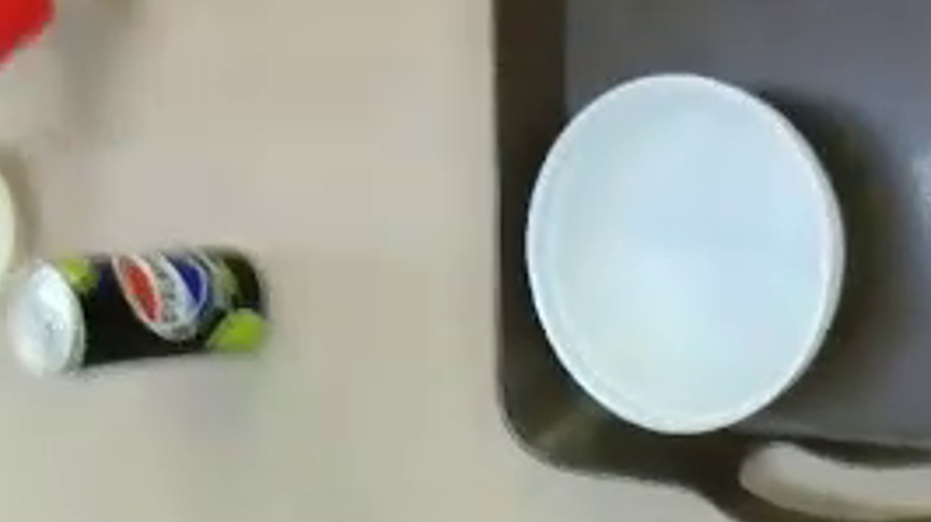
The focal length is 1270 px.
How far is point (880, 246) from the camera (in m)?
0.418
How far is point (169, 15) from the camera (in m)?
0.625
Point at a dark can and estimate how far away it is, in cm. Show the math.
Pixel: (145, 306)
Edge pixels: (131, 254), (143, 358)
Size in the image = √((143 − 131)² + (358 − 254)²) = 105 px
Physical size ≈ 4.7 cm
Depth = focal length × physical size / size in the image = 1270 × 4.7 / 105 = 56.8 cm
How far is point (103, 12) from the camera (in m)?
0.660
